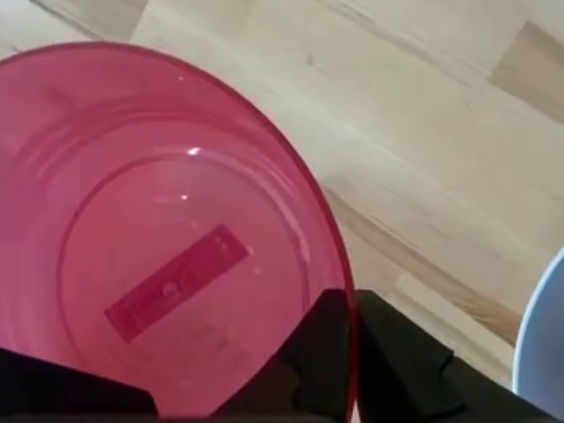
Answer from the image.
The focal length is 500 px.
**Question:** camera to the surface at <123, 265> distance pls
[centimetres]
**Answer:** 14.4 centimetres

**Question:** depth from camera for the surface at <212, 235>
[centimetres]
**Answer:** 13.9 centimetres

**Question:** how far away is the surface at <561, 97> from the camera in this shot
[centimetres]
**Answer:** 21.6 centimetres

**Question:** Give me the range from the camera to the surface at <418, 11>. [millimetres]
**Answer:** 240 millimetres

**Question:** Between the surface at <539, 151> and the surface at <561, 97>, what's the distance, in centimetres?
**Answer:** 2.5 centimetres

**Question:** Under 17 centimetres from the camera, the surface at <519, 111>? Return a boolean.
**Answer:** false

